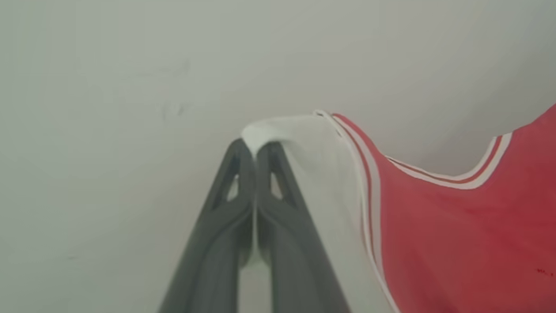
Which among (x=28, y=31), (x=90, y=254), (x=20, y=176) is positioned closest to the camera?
(x=28, y=31)

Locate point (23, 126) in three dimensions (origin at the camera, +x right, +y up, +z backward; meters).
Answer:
(-0.176, 0.021, -0.259)

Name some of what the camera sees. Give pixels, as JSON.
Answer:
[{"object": "garment", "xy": [515, 228]}]

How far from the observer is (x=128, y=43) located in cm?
25.4

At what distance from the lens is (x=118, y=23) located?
9.70 inches

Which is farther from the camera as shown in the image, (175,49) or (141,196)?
(141,196)

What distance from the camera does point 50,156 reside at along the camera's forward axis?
0.273 m

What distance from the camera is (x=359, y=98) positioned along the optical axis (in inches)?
12.47

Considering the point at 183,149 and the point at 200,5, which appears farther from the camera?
the point at 183,149

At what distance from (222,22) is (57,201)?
184 mm

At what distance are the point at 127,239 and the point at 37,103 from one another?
0.423 ft

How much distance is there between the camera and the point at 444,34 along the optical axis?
1.020 ft

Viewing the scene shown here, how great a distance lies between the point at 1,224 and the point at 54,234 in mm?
38

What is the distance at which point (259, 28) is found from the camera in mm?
271

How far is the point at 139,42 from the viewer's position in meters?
0.255

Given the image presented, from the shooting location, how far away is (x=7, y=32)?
232 mm

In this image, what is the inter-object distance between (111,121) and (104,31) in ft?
0.210

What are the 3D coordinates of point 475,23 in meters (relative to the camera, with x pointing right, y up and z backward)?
(0.165, 0.111, -0.314)
